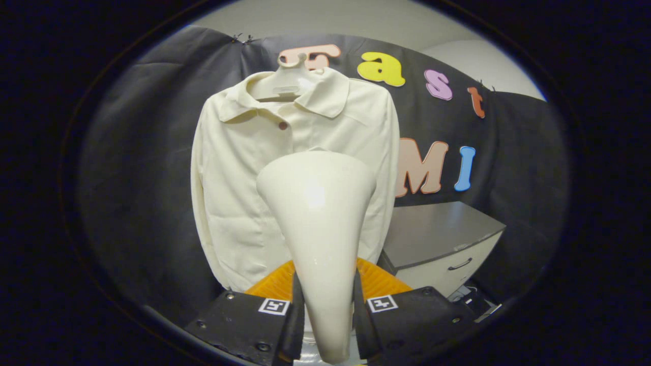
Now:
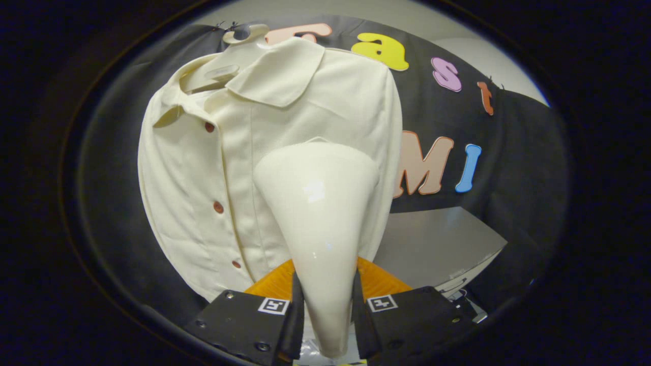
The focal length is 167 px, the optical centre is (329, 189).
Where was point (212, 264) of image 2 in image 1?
[260, 238]
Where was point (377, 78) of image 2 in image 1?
[381, 100]
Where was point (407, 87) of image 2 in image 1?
[404, 99]
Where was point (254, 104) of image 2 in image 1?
[313, 114]
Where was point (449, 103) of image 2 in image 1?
[441, 111]
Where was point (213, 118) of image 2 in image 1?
[288, 120]
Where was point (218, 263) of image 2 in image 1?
[268, 236]
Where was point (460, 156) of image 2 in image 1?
[455, 158]
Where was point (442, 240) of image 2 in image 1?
[444, 223]
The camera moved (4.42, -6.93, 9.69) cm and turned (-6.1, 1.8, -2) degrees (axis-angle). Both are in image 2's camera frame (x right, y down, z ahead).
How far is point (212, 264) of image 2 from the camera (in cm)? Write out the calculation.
Same point in image 1: (260, 238)
Lens distortion: too large to triangulate
Depth ≈ 18.3 cm
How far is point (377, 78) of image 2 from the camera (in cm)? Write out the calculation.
Same point in image 1: (381, 100)
Lens distortion: too large to triangulate
Depth ≈ 14.3 cm
